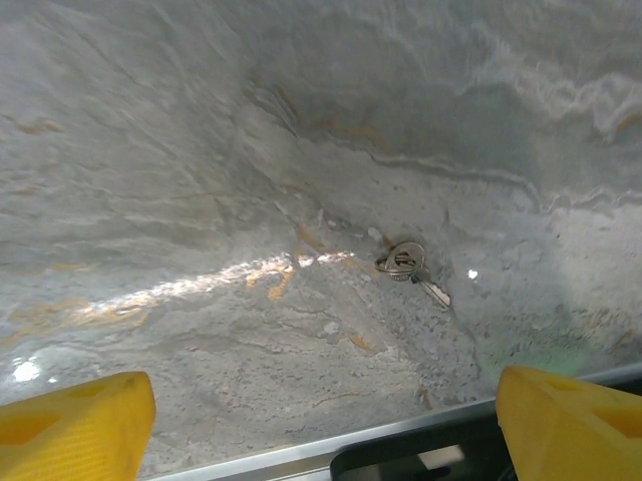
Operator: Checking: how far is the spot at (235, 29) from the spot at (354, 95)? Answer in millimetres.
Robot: Just about 41 mm.
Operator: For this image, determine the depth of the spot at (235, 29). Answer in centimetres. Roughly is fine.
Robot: 12 cm from the camera.
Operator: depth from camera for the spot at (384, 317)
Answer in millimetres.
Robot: About 154 mm from the camera.
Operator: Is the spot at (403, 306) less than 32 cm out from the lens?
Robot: yep
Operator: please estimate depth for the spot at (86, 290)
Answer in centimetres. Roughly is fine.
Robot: Roughly 14 cm.
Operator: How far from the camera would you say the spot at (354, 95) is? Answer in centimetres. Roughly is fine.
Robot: 13 cm from the camera.
